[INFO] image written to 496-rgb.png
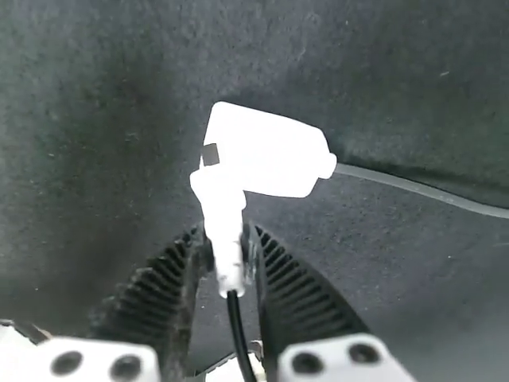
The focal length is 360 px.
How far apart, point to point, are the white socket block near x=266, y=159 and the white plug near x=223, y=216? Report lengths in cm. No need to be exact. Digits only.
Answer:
4
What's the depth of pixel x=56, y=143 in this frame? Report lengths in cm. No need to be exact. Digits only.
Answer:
16
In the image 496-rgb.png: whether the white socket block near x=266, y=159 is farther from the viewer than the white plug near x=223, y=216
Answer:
yes
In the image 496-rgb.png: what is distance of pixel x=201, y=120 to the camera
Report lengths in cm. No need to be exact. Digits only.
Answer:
16
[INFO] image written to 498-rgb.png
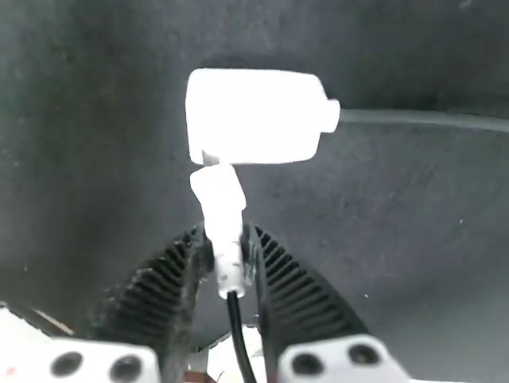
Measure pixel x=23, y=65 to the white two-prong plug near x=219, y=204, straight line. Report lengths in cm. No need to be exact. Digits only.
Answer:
9
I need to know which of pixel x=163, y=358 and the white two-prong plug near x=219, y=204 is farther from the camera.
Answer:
white two-prong plug near x=219, y=204
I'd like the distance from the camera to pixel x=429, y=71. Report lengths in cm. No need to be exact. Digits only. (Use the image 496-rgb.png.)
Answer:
14
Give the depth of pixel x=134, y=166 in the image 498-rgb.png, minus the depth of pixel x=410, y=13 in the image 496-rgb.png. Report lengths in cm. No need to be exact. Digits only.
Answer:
4
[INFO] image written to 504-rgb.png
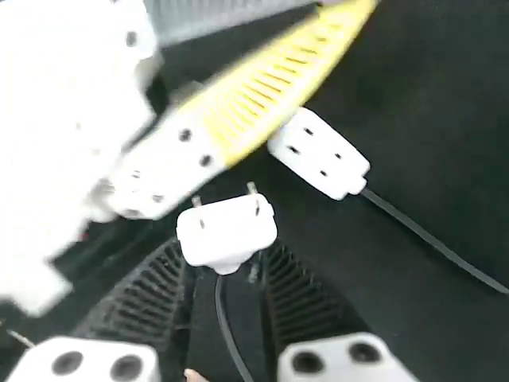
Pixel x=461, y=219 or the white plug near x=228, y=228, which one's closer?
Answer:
white plug near x=228, y=228
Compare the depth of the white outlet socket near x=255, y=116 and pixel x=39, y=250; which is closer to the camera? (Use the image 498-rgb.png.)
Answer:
white outlet socket near x=255, y=116
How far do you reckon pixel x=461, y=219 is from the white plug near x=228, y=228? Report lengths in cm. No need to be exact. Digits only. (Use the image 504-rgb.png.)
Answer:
17
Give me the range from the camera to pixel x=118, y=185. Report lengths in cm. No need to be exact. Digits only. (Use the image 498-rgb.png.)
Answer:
18
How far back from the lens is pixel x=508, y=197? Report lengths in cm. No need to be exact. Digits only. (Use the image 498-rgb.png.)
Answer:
18
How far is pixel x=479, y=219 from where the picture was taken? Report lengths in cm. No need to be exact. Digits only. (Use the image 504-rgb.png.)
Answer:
22
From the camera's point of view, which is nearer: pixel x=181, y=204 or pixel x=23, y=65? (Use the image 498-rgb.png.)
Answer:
pixel x=23, y=65
